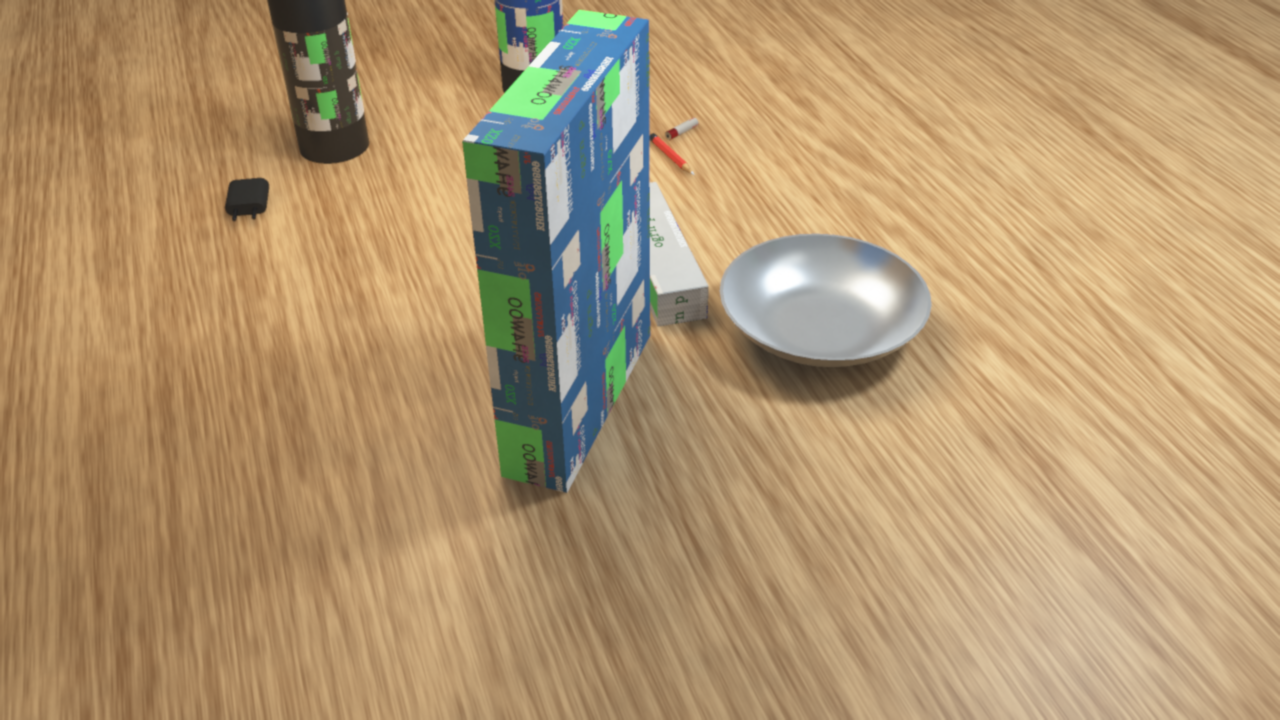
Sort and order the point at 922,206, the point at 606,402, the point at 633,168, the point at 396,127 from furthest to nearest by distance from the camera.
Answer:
1. the point at 396,127
2. the point at 922,206
3. the point at 606,402
4. the point at 633,168

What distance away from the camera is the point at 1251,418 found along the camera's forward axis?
992 mm

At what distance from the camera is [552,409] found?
881 mm

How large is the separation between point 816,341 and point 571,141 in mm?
367

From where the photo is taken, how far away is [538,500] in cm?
92.9

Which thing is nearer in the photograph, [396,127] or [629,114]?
[629,114]

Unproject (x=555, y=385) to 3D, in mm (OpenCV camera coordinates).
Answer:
(-60, 18, 864)

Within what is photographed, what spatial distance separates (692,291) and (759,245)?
89 mm

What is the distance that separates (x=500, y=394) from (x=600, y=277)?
114mm

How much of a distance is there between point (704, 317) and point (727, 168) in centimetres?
26.3

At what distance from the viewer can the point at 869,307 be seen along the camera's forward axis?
110.1 centimetres

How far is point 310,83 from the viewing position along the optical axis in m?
1.251

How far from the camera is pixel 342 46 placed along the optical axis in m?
1.245

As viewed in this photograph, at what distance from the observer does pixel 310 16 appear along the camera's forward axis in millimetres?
1206

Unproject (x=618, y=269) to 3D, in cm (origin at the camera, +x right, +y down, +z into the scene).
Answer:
(-1.7, -7.0, 94.3)

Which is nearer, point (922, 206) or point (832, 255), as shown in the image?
point (832, 255)

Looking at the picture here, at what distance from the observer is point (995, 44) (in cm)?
151.9
